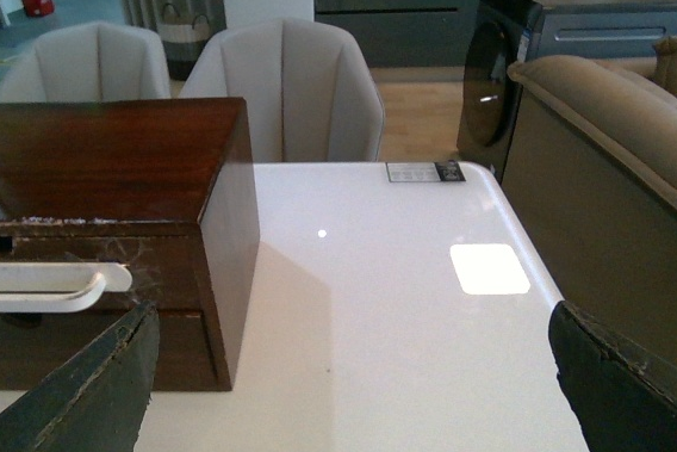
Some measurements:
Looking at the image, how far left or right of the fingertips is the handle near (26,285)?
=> My estimate is 237 millimetres to the left.
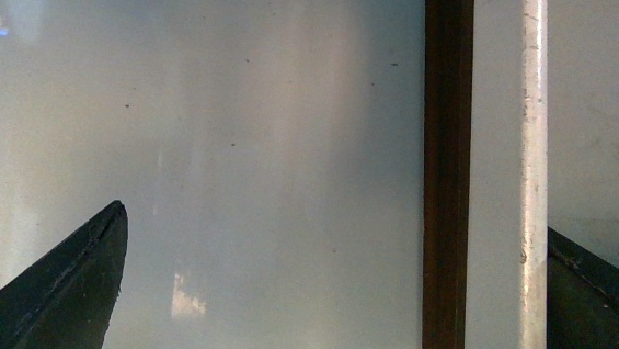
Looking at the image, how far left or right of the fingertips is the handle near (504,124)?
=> My estimate is 36 millimetres to the right.
